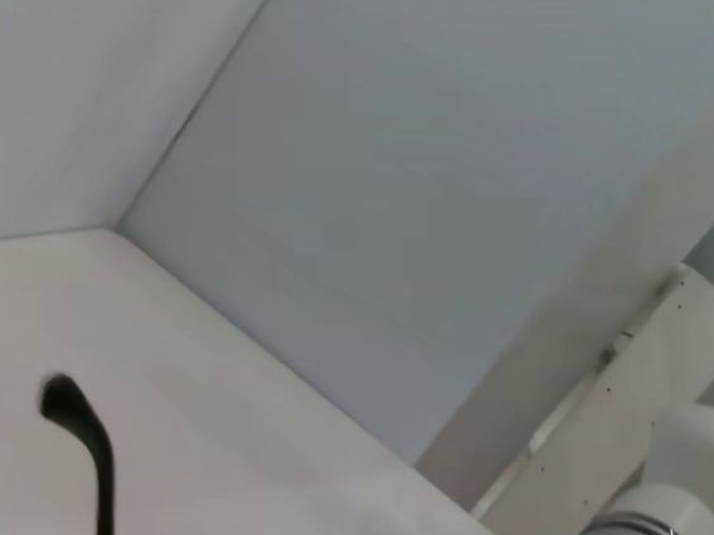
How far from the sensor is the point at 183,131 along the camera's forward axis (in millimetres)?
724

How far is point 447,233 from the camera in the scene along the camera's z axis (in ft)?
2.248

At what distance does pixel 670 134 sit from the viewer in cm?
64.3

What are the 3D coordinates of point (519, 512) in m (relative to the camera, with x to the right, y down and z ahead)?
(0.321, 0.486, 1.527)

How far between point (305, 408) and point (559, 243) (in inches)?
10.75

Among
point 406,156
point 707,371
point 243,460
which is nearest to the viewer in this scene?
point 243,460

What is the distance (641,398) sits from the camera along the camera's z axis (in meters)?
1.485

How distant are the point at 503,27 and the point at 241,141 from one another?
25.5cm

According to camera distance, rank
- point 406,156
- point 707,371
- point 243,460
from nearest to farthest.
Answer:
point 243,460, point 406,156, point 707,371

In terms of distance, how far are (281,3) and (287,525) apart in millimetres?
442

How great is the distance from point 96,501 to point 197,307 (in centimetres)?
31.9

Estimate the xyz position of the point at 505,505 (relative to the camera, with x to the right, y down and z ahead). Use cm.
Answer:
(29.5, 47.3, 153.2)

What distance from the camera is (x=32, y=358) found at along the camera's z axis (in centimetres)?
51.5

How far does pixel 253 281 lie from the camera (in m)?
0.732

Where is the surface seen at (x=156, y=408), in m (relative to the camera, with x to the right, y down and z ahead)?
(-0.144, 0.102, 0.558)

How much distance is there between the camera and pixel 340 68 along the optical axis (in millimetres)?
686

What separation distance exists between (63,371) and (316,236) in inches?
10.46

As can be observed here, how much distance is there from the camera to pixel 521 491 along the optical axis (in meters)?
1.524

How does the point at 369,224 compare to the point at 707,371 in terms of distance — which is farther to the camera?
the point at 707,371

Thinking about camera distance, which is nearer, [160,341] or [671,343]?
[160,341]

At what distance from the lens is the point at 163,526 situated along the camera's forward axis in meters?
0.457

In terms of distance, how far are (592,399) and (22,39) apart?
1.287 metres

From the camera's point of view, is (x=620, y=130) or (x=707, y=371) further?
(x=707, y=371)
